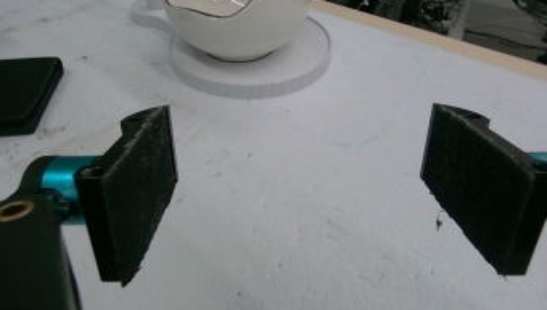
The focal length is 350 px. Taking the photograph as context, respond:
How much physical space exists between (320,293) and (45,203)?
15.6 centimetres

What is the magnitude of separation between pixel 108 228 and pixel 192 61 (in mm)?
275

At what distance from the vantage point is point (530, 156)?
8.1cm

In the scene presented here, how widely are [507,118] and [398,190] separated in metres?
0.141

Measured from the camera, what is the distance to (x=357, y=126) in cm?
28.9

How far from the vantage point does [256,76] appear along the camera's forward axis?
312 millimetres

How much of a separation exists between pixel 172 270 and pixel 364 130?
0.180 meters

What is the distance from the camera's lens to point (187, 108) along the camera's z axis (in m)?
0.300

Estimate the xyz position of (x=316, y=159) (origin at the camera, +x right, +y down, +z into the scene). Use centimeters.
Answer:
(3.2, 0.4, 26.2)

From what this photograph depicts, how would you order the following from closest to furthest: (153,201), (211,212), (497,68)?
1. (153,201)
2. (211,212)
3. (497,68)

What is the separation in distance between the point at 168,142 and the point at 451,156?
86 millimetres

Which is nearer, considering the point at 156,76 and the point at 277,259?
the point at 277,259

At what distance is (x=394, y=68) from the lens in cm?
35.3

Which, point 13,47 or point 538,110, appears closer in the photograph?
point 538,110

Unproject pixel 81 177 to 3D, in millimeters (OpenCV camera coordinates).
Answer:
(-40, 5, 72)

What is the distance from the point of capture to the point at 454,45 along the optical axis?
41.1cm

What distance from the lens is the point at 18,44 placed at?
1.227ft

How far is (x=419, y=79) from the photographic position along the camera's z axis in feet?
1.114

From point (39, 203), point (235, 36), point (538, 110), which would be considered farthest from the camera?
point (538, 110)

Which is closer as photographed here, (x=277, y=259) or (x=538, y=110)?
(x=277, y=259)

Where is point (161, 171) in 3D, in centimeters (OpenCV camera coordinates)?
(-3.3, 0.5, 10.3)

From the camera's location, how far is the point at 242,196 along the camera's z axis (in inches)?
9.32

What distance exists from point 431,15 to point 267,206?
2101 millimetres
